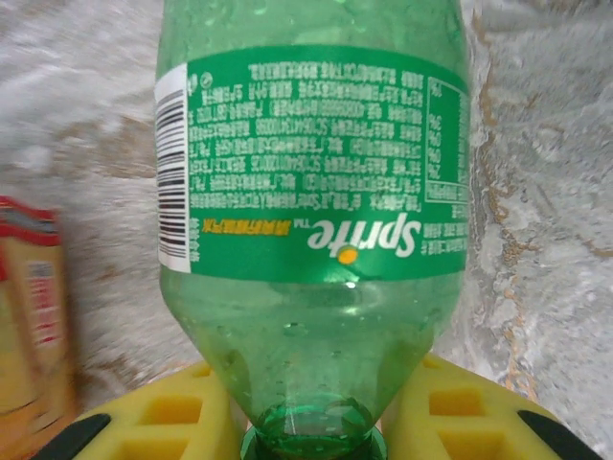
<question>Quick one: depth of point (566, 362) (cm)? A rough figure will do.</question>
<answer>12 centimetres</answer>
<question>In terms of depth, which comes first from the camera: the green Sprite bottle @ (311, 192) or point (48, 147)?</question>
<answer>the green Sprite bottle @ (311, 192)</answer>
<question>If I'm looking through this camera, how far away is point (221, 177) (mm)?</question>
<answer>60 millimetres</answer>
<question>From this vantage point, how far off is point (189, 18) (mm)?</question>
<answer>65 millimetres</answer>
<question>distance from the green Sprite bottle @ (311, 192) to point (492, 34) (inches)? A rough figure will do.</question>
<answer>5 inches</answer>
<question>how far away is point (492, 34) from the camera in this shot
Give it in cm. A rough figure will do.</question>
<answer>14 centimetres</answer>
